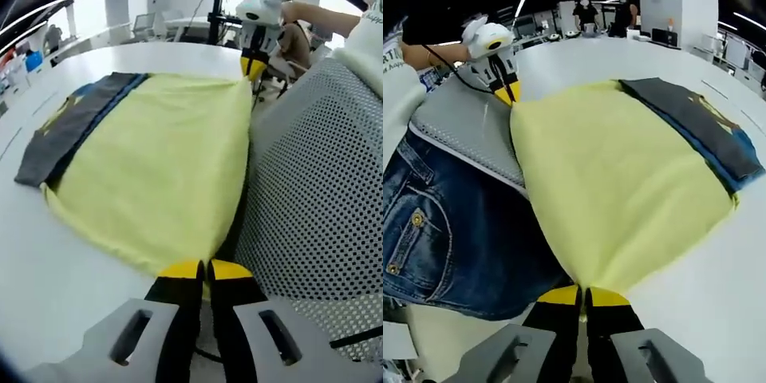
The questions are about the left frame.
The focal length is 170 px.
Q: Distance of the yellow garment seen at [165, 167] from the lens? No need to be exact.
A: 20 cm
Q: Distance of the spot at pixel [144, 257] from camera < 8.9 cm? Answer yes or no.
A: no
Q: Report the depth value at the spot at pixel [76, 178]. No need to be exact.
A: 19 cm
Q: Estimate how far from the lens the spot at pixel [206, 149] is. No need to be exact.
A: 20 cm
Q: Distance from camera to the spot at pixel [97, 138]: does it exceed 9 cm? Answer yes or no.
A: yes
